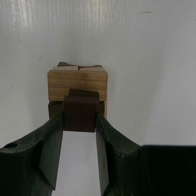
lateral gap to the wood block tower at (x=78, y=81):
left: 0.2 cm
distance, fingertips to the dark brown block at (x=80, y=113):
0.3 cm
